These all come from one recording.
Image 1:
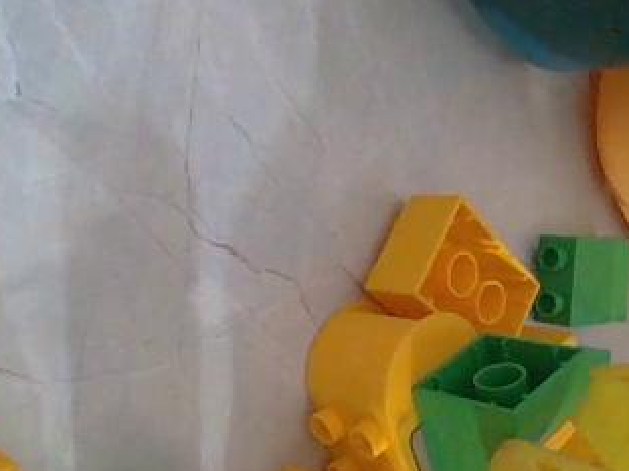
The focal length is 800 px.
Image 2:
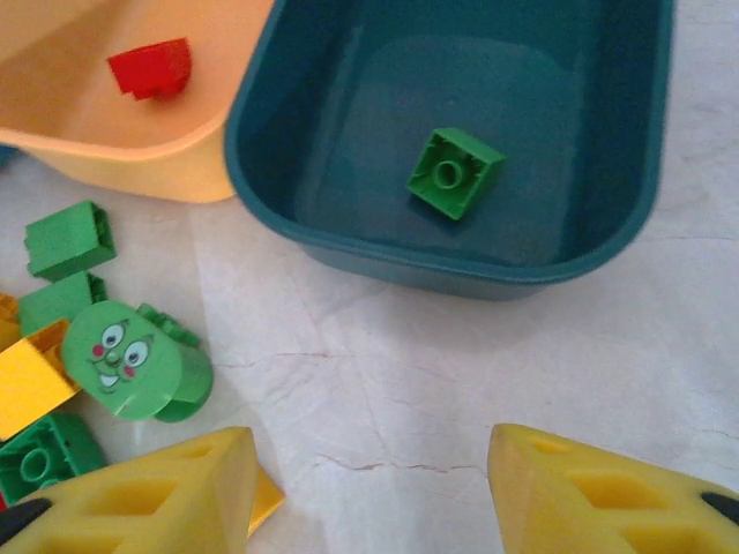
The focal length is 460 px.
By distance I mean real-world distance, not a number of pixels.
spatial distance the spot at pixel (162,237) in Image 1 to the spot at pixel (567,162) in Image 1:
165 millimetres
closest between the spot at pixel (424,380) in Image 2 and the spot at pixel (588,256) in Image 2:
The spot at pixel (588,256) in Image 2
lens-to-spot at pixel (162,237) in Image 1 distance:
185 millimetres
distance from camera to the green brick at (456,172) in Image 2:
219 millimetres
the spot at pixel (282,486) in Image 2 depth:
199 millimetres
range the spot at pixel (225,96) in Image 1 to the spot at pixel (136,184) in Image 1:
32 millimetres
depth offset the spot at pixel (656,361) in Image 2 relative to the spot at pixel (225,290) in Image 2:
-38 millimetres
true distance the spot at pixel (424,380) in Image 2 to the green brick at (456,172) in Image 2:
100 millimetres
